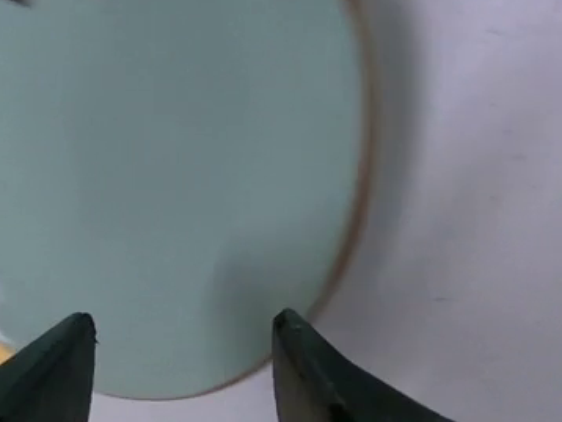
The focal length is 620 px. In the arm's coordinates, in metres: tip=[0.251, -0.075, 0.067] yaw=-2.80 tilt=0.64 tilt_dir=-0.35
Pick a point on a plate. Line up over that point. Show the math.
Plate: at (129, 145)
Where the gripper would land: (265, 243)
Error right in the picture ≈ -0.045 m
Error up in the picture ≈ 0.025 m
Picture right, in the arm's axes = (cos(yaw), sin(yaw)) = (cos(-2.80), sin(-2.80)) = (-0.942, -0.335)
Picture up, in the arm's axes = (-sin(yaw), cos(yaw)) = (0.335, -0.942)
Move = error right · picture right + error up · picture up = -0.045 · (-0.942, -0.335) + 0.025 · (0.335, -0.942) = (0.051, -0.008) m
Target = tip + move = (0.251, -0.075) + (0.051, -0.008) = (0.302, -0.083) m
Length of the move = √(0.051² + (-0.008)²) = 0.052 m
Already lined up (within 0.02 m)? 0.052 ≥ 0.02, so no
